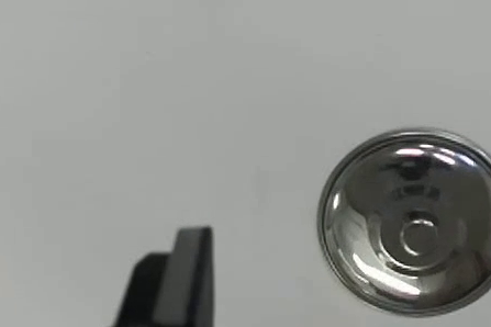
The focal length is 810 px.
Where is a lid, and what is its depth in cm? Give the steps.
Location: (416, 216)
Edges: (418, 131), (418, 314)
Apparent size = 314 − 131 = 183 px
Physical size ≈ 9.2 cm
Depth = focal length × physical size ÷ apparent size = 810 × 9.2 ÷ 183 = 40.7 cm
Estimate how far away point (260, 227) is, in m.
0.397
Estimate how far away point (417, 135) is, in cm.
37.5
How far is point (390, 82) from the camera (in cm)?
37.2
